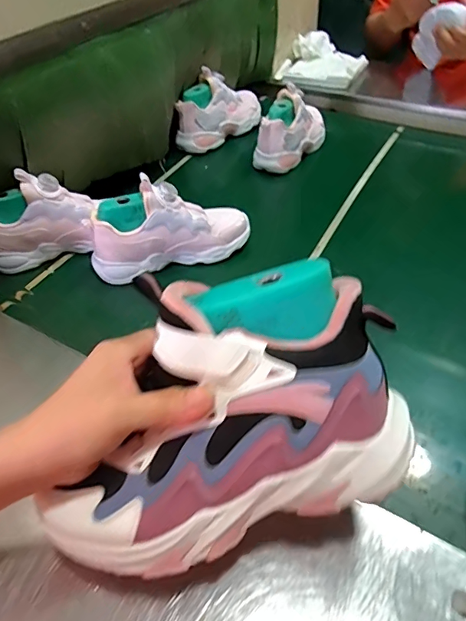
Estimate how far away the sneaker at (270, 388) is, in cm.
32.2
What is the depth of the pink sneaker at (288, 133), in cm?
82.0
